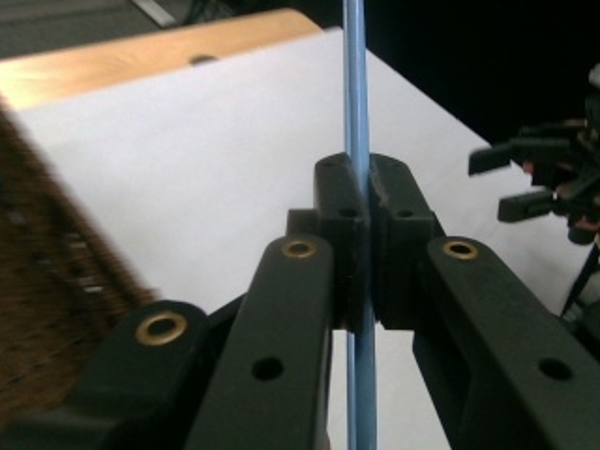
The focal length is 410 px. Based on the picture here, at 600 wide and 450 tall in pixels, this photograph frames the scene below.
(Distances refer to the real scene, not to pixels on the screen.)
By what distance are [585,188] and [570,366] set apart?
12.26 inches

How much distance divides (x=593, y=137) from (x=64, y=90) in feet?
1.652

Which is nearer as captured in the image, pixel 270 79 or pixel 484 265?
pixel 484 265

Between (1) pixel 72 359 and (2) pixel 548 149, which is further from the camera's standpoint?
(2) pixel 548 149

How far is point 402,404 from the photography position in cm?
31.4

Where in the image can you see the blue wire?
[357, 92]

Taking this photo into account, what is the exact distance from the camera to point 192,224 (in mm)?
364

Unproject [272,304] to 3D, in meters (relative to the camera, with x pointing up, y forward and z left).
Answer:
(-0.013, 0.065, 0.004)

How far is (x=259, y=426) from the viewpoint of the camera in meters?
0.046

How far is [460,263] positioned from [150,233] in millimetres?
315

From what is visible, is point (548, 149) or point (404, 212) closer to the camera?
point (404, 212)

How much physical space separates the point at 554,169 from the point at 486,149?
59 mm

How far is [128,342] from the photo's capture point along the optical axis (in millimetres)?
62

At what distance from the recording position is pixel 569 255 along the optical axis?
47.6 centimetres

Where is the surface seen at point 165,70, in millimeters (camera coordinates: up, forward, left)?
(189, 510, 163)

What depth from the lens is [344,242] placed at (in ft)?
0.287

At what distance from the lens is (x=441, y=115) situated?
0.588m

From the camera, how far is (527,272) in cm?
44.0
